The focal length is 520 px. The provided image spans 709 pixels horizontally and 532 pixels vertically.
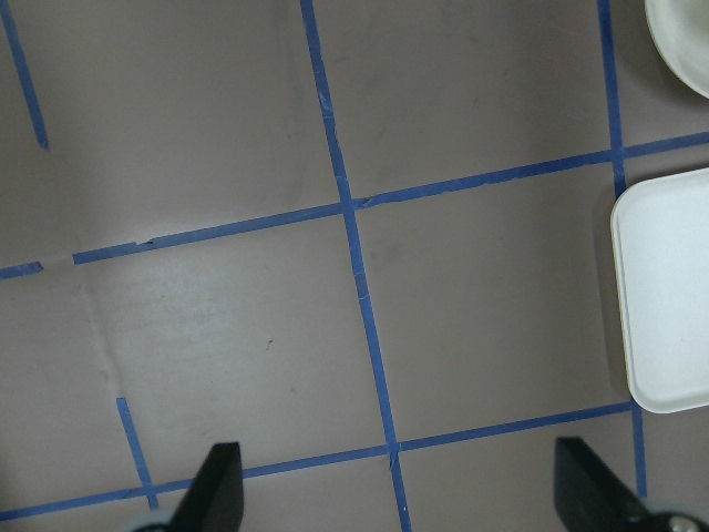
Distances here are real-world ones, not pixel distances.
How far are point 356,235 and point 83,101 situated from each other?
0.256m

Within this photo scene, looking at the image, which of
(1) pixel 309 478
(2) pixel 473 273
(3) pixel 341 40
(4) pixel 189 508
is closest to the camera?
(4) pixel 189 508

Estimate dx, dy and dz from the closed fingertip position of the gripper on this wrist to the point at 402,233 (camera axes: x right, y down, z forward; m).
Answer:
(0.029, -0.087, 0.298)

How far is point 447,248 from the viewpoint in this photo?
461mm

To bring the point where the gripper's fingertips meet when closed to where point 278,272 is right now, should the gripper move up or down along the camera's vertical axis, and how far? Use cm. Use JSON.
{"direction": "up", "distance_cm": 5.2}

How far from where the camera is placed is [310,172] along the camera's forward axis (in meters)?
0.446

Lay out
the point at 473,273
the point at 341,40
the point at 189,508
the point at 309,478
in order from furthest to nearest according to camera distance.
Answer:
1. the point at 309,478
2. the point at 473,273
3. the point at 341,40
4. the point at 189,508

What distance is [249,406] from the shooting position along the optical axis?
0.494 m

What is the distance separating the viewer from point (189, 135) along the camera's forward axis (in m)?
0.439

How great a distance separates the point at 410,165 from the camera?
445 millimetres

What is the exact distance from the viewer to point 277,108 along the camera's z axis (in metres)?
0.435

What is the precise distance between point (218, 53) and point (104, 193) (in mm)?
156

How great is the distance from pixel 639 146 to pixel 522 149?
10.1 centimetres

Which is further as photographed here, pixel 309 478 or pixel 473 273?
pixel 309 478

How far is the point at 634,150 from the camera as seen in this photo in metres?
0.443

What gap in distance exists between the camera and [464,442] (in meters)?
0.503

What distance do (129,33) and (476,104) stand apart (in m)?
0.294

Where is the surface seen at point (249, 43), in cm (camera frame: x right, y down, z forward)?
(-8.8, -18.3, 42.4)

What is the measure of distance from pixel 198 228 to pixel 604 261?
0.364 metres

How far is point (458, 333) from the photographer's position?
1.570 feet

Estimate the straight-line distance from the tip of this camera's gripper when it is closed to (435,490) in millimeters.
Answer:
397

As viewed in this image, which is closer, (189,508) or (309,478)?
(189,508)

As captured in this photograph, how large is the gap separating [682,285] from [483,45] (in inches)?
11.02

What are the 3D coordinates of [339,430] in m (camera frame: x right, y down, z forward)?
(-0.017, 0.160, 0.500)

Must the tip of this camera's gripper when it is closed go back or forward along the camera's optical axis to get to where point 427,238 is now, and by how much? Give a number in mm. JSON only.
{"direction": "forward", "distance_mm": 299}

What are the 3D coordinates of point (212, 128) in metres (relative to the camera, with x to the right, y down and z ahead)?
(-0.123, -0.117, 0.438)
